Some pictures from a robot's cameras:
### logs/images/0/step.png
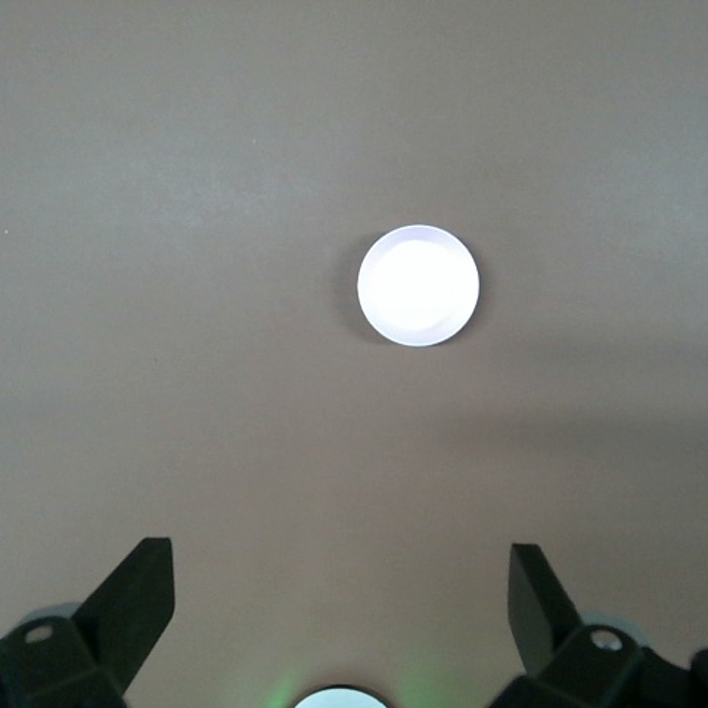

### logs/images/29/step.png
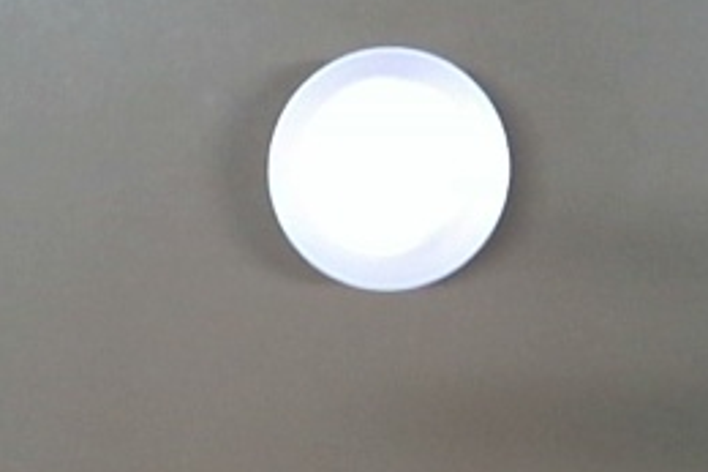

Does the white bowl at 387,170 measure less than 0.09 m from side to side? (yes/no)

No.

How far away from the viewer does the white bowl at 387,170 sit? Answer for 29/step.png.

0.561 m.

